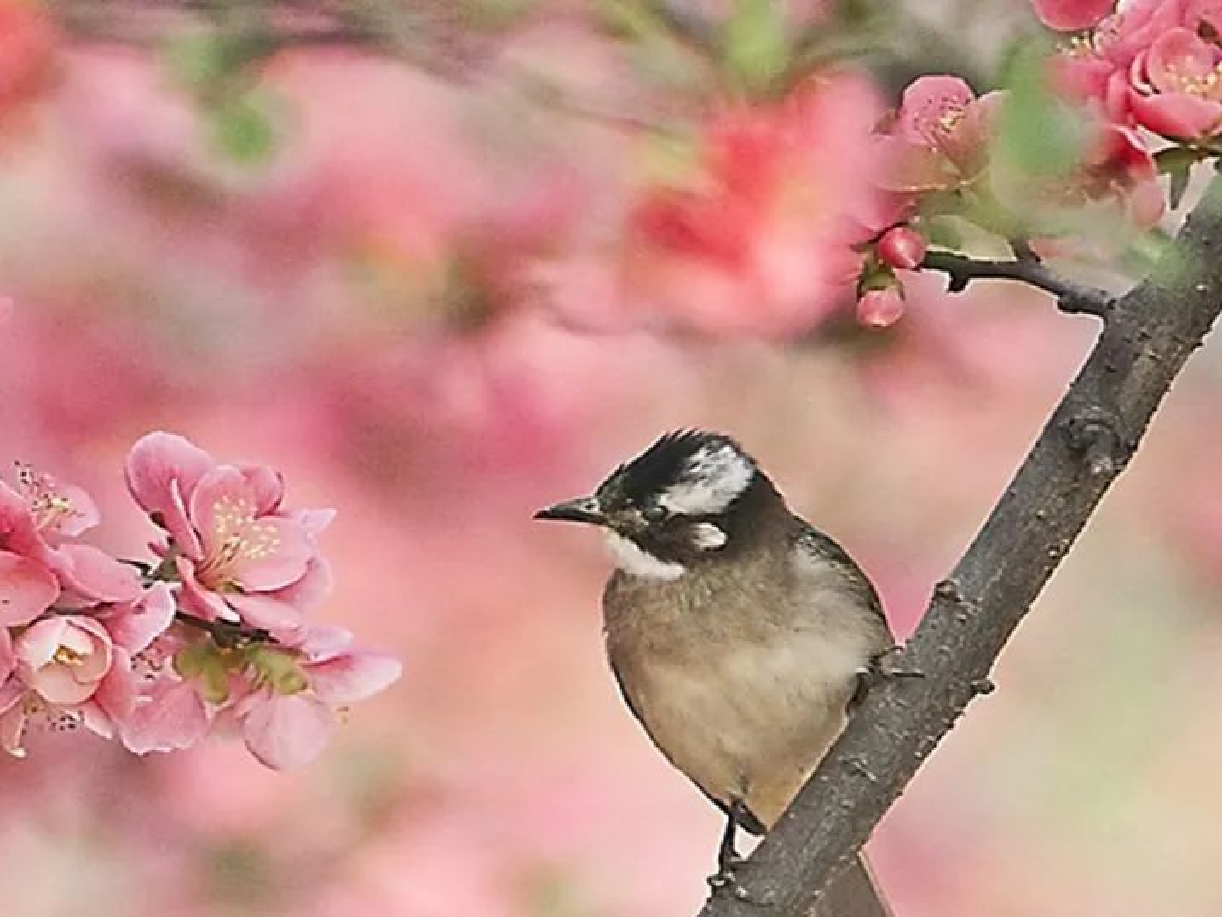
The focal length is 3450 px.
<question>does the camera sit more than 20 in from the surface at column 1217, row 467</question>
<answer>yes</answer>
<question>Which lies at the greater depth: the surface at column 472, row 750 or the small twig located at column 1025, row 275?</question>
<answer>the surface at column 472, row 750</answer>
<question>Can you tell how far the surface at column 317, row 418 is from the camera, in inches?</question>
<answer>35.2 in</answer>
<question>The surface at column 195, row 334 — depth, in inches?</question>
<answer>35.1 in</answer>
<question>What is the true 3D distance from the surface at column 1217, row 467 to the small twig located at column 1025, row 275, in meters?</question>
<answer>0.311 m</answer>
